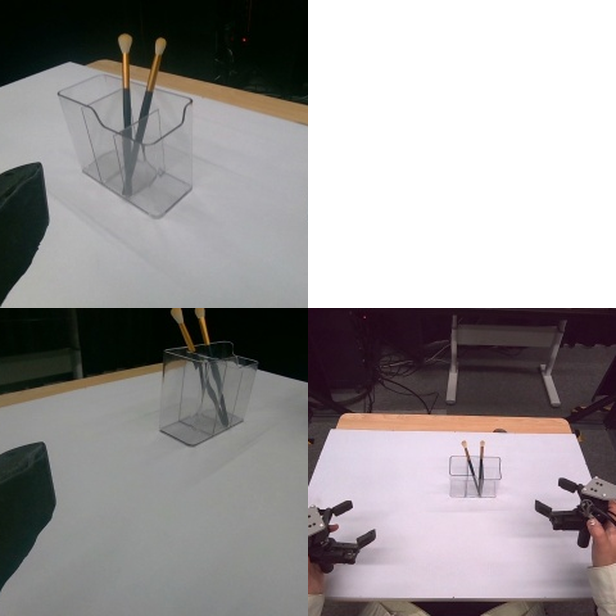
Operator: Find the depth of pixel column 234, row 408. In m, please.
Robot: about 0.366 m
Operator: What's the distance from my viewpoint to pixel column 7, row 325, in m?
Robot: about 1.636 m
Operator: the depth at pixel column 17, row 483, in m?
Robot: about 0.069 m
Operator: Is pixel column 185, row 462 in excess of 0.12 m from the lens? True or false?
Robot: true
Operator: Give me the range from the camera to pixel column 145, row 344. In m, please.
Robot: about 2.081 m
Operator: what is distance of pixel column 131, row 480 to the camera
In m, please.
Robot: about 0.279 m
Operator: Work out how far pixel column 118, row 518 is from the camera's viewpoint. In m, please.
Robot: about 0.234 m
